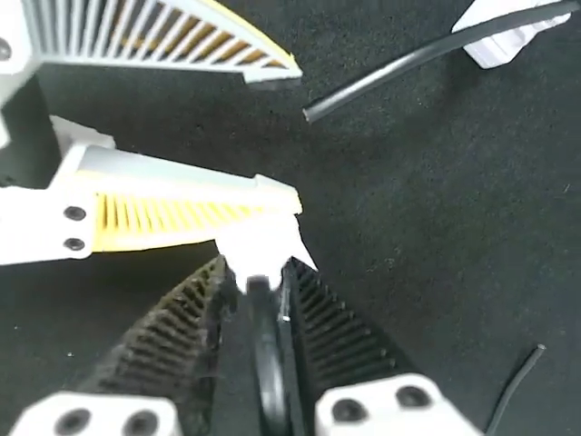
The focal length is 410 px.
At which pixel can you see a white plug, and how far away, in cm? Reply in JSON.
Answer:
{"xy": [259, 243], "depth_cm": 12.9}

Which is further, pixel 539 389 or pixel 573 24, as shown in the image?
pixel 539 389

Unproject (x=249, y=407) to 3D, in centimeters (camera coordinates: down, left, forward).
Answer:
(11.4, 2.1, 24.0)

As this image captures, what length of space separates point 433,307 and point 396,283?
30 mm

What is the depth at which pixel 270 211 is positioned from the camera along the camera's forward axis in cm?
13.2

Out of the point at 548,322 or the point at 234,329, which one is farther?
the point at 548,322

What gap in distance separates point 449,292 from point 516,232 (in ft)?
0.171

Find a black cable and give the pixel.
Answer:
(427, 54)

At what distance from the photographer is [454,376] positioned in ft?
0.859

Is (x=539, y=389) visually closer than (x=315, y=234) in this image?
No

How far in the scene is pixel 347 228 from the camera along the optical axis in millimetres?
228

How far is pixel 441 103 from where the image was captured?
21.9cm

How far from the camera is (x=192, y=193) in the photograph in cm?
12.0

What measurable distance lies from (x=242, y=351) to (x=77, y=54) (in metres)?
0.184

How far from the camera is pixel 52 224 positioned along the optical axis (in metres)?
0.107

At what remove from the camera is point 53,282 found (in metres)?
0.203

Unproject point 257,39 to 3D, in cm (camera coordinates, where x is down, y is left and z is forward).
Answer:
(-4.0, 0.6, 9.6)

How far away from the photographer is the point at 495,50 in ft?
0.649

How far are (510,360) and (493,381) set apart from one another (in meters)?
0.018

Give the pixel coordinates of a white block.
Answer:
[508, 37]
